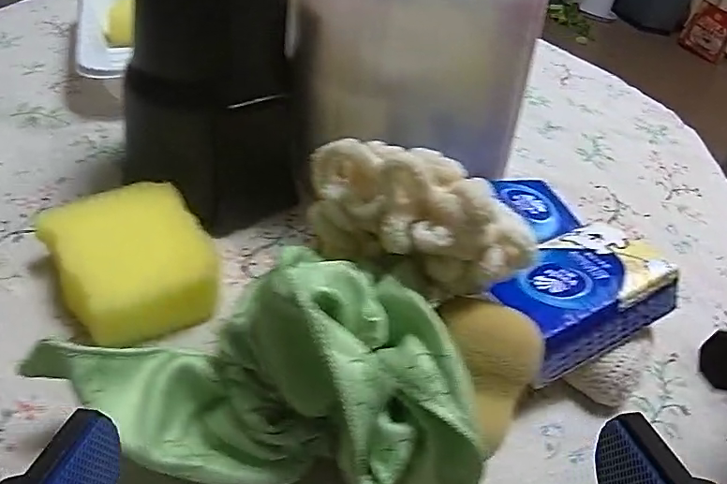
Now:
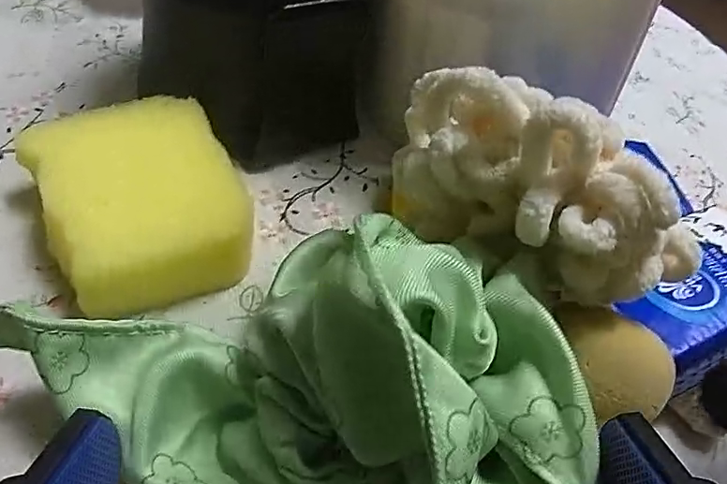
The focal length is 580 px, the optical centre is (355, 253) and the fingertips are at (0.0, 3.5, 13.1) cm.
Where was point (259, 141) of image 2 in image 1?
[220, 211]
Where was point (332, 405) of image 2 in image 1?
[275, 373]
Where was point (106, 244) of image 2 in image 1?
[112, 293]
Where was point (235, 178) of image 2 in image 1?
[204, 240]
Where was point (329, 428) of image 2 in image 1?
[278, 394]
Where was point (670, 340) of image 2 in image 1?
[545, 323]
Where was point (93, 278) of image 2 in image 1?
[105, 317]
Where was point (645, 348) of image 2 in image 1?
[514, 325]
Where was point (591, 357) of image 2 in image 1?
[469, 331]
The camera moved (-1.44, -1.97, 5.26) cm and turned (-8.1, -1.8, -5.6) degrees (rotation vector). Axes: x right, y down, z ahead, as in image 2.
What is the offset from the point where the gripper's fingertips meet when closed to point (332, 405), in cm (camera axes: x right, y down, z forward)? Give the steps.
In image 1: (275, 373)
Lens distortion: small
With the camera's turn undone = (275, 373) rotated by (8.1, 1.8, 5.6) degrees = (288, 282)
Parallax in y = 282 - 405 = -123 px
Pixels from centre = 282 - 253 = 29 px
Depth = (focal length · move down - pixels from centre · move ahead) / parallax = (580 · (-1.97) - 29 · 5.26) / (-123) = (-1142.6 - 152.54) / (-123) = -1295.14 / (-123) = 10.5 cm
Right of the camera = (x - centre x) · depth / focal length = (332 - 355) · 10.5 / 580 = -0.4 cm
Down from the camera = (y - centre y) · depth / focal length = (405 - 253) · 10.5 / 580 = 2.8 cm
Offset = (right, down, depth) - fingertips = (-0.4, 2.8, 10.5) - (0.0, 3.5, 13.1) = (-0.4, -0.7, -2.6) cm
Would closing now pinch that exact spot? maybe
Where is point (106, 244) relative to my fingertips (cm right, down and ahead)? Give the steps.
In image 1: (112, 293)
Lens distortion: large, but it mostly cancels out here
With the camera's turn undone = (112, 293) rotated by (8.1, 1.8, 5.6) degrees = (134, 188)
Parallax in y = 188 - 244 = -56 px
Pixels from centre = 188 - 253 = -65 px
Depth = (focal length · move down - pixels from centre · move ahead) / parallax = (580 · (-1.97) - (-65) · 5.26) / (-56) = (-1142.6 - (-341.9)) / (-56) = -800.7 / (-56) = 14.3 cm
Right of the camera ≈ -6.5 cm
Down from the camera ≈ -0.2 cm
Offset = (right, down, depth) - fingertips = (-6.5, -0.2, 14.3) - (0.0, 3.5, 13.1) = (-6.5, -3.7, 1.2) cm
Would closing now pinch that exact spot? no
